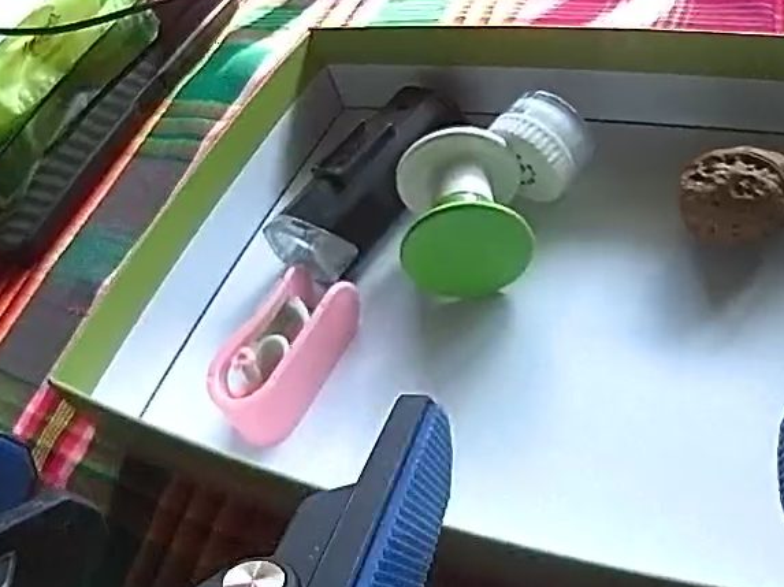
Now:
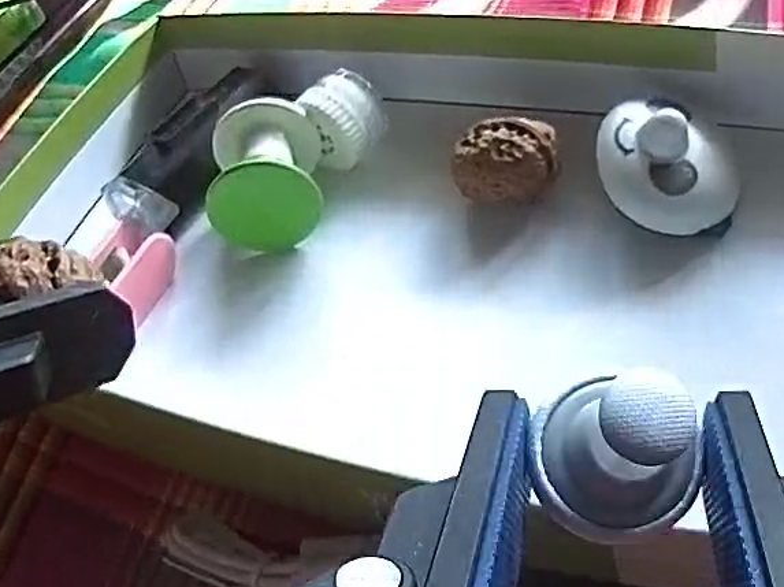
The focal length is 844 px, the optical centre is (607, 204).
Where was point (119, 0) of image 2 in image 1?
[247, 7]
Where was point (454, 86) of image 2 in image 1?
[660, 106]
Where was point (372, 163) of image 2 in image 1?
[578, 194]
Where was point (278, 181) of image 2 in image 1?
[485, 223]
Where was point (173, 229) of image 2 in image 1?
[352, 272]
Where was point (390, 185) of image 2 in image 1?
[599, 218]
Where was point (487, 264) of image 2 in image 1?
[724, 310]
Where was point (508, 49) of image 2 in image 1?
[722, 68]
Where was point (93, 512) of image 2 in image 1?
out of view
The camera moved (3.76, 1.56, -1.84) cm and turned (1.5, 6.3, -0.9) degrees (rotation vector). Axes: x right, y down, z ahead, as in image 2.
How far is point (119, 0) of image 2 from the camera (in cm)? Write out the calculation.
Same point in image 1: (247, 7)
Lens distortion: too large to triangulate
Estimated depth ≈ 36.4 cm
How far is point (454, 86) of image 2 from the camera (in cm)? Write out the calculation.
Same point in image 1: (660, 106)
Lens distortion: small
Corrected for the turn = (660, 106) rotated by (-1.5, -6.3, 0.9) degrees = (568, 129)
Parallax in x = 568 - 454 = 114 px
Pixels from centre = 568 - 607 = -39 px
Depth = (focal length × move right - pixels from centre × move ahead) / parallax = (844 × 3.76 - (-39) × (-1.84)) / 114 = (3173.44 - 71.76) / 114 = 3101.68 / 114 = 27.2 cm
